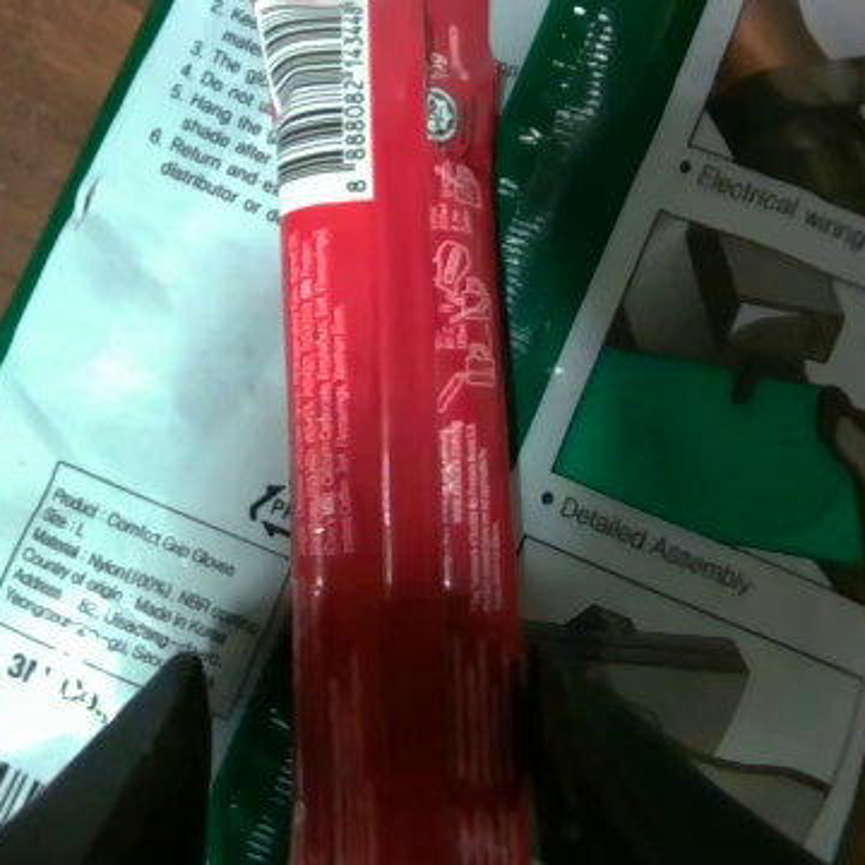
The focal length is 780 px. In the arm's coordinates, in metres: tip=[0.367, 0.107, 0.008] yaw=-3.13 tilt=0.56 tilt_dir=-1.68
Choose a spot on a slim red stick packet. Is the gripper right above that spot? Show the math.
Slim red stick packet: at (412, 784)
Going straight down, the gripper lands at: (346, 715)
Gap right in the picture ≈ 0.008 m
Gap up in the picture ≈ -0.007 m
Picture right, in the arm's axes = (cos(yaw), sin(yaw)) = (cos(-3.13), sin(-3.13)) = (-1.000, -0.012)
Picture up, in the arm's axes = (-sin(yaw), cos(yaw)) = (0.012, -1.000)
Move = gap right · picture right + gap up · picture up = 0.008 · (-1.000, -0.012) + (-0.007) · (0.012, -1.000) = (-0.008, 0.007) m
Goal = tip + move = (0.367, 0.107) + (-0.008, 0.007) = (0.359, 0.114) m
Distance to move = √((-0.008)² + 0.007²) = 0.011 m
Lined up (within 0.02 m)? 0.011 < 0.02, so yes
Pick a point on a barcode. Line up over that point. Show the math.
Barcode: at (332, 104)
Going straight down, the gripper lands at: (346, 715)
Gap right in the picture ≈ -0.002 m
Gap up in the picture ≈ 0.075 m
Picture right, in the arm's axes = (cos(yaw), sin(yaw)) = (cos(-3.13), sin(-3.13)) = (-1.000, -0.012)
Picture up, in the arm's axes = (-sin(yaw), cos(yaw)) = (0.012, -1.000)
Move = gap right · picture right + gap up · picture up = -0.002 · (-1.000, -0.012) + 0.075 · (0.012, -1.000) = (0.003, -0.075) m
Goal = tip + move = (0.367, 0.107) + (0.003, -0.075) = (0.370, 0.032) m
Distance to move = √(0.003² + (-0.075)²) = 0.075 m
Already lined up (within 0.02 m)? 0.075 ≥ 0.02, so no
